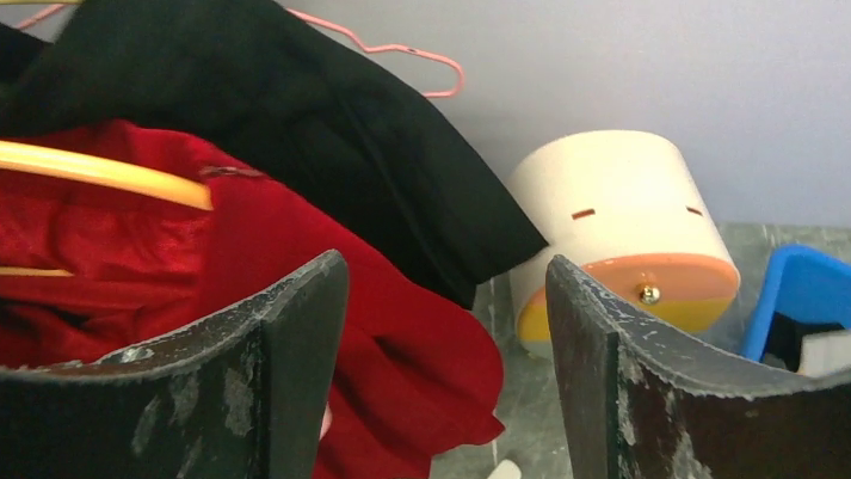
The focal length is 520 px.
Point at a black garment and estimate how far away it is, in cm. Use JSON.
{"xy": [183, 55], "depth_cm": 26.6}
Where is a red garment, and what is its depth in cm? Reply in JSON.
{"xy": [165, 261], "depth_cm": 26.1}
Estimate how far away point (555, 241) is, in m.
0.506
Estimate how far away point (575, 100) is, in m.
0.645
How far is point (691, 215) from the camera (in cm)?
50.9
